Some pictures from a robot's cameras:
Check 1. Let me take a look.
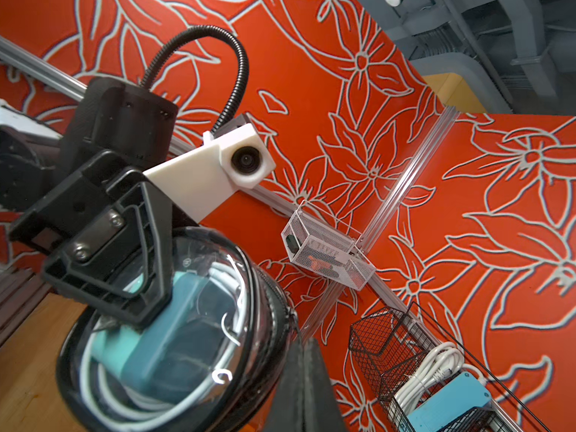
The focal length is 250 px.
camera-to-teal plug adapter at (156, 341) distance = 10.9 centimeters
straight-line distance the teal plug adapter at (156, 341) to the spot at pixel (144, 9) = 64.0 centimeters
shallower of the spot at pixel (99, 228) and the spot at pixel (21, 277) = the spot at pixel (99, 228)
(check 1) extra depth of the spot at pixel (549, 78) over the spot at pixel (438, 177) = 138.8 centimeters
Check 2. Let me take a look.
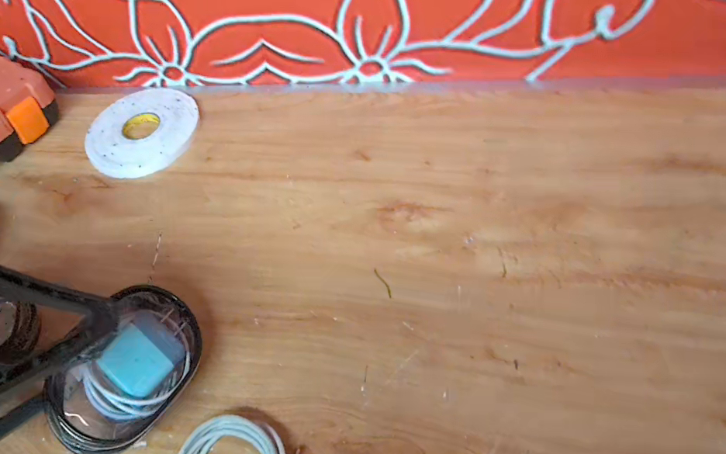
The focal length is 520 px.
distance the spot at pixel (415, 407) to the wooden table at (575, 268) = 15.5 centimeters
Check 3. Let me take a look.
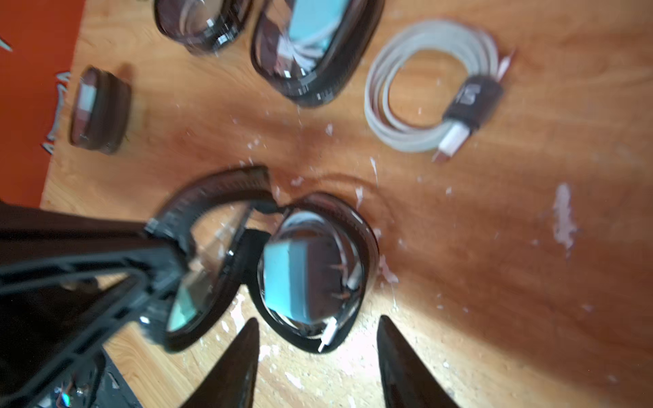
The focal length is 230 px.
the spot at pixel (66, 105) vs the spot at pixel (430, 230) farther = the spot at pixel (66, 105)
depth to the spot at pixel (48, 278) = 7.2 centimeters
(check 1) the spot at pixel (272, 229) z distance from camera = 77.0 centimeters
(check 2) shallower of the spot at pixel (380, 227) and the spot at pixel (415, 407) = the spot at pixel (415, 407)
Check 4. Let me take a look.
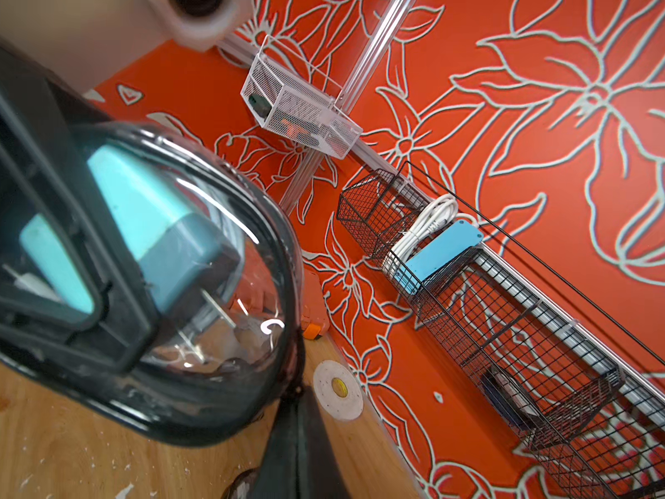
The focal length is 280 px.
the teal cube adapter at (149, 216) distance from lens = 7.1 centimeters
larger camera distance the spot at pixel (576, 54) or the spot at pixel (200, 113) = the spot at pixel (200, 113)
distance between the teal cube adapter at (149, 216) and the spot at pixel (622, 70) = 65.6 centimeters
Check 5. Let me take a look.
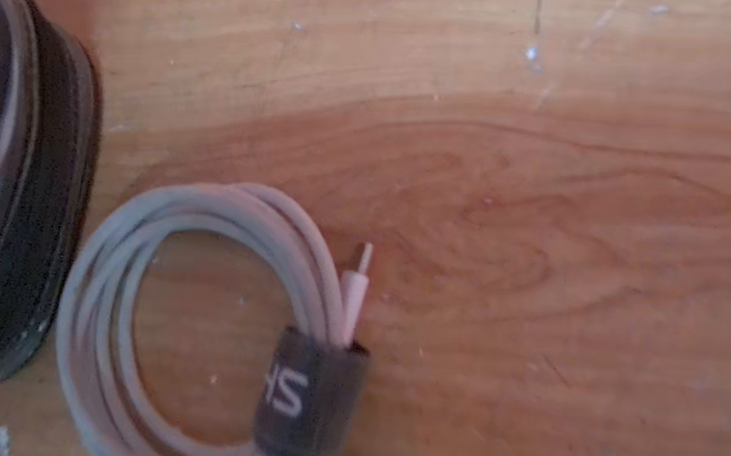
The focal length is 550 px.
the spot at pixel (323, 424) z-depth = 11.4 centimeters
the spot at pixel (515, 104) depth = 13.2 centimeters
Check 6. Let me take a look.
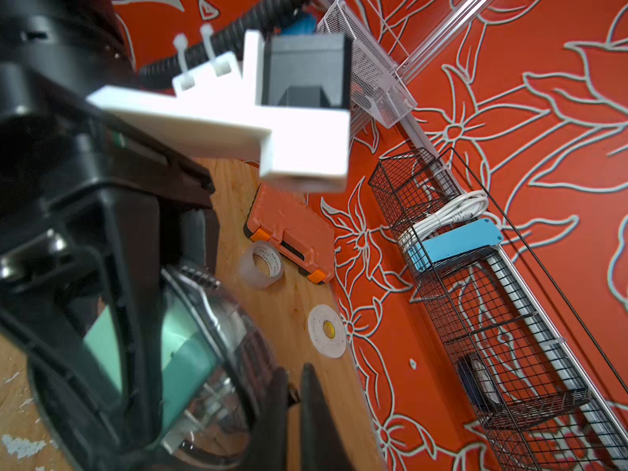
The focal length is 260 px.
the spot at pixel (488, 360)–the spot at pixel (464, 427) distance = 13.8 centimeters
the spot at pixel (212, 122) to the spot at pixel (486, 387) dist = 53.6 centimeters
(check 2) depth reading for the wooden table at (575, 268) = 41.5 centimeters
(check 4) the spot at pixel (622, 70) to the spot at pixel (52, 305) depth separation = 39.7 centimeters
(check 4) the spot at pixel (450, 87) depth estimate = 61.8 centimeters
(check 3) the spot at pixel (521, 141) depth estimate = 12.1 centimeters
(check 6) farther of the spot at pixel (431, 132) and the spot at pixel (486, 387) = the spot at pixel (431, 132)
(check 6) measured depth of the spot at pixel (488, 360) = 53.4 centimeters
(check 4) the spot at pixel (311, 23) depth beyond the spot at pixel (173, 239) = 53.1 centimeters
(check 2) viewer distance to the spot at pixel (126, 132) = 51.5 centimeters
